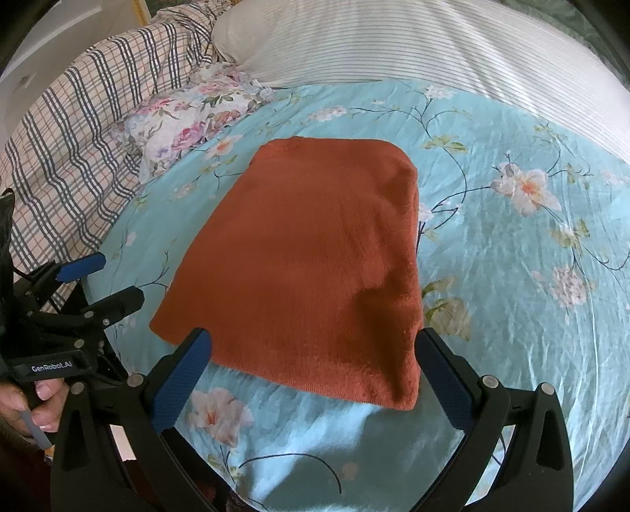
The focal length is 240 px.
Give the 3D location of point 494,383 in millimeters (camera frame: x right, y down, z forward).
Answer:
(64, 43, 59)

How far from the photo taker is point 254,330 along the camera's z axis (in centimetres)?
16.4

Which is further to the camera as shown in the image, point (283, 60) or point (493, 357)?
point (283, 60)

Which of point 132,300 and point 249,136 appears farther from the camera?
point 249,136

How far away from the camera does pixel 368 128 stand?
0.36 meters

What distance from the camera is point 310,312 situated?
16.5cm

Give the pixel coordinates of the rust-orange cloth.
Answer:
[315,256]

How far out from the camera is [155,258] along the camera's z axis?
0.30 metres

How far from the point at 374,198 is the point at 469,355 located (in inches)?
6.05

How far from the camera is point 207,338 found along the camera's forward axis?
105 millimetres

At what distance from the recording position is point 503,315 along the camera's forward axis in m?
0.14

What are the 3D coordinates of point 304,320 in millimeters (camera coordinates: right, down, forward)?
(-4, 41, 162)

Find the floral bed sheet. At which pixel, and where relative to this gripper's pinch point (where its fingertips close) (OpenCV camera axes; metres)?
[512, 256], offset (0.189, -0.039, 0.042)

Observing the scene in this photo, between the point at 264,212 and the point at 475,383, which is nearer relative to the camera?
the point at 475,383

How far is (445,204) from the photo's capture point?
0.798 ft

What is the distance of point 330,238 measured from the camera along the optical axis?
19.5 cm

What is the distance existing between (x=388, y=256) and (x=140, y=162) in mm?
661

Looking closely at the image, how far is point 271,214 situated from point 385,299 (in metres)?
0.13

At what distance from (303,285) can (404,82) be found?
1.642ft
